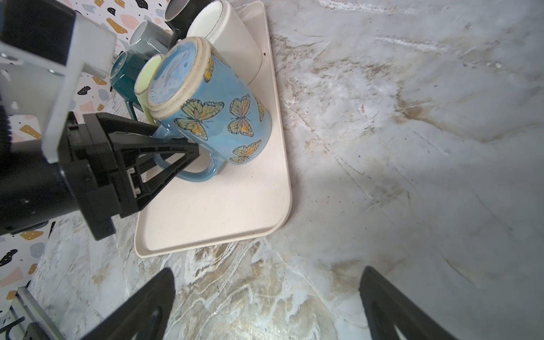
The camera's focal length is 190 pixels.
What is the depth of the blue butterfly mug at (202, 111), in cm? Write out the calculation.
Real size ≈ 8.7 cm
Opposite edges: (171, 138), (240, 80)
Size in pixels = √((240 − 171)² + (138 − 80)²) = 90 px
Depth = focal length × real size / size in pixels = 190 × 8.7 / 90 = 18.4 cm
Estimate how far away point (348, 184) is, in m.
0.180
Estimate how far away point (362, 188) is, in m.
0.173
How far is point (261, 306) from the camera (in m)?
0.186
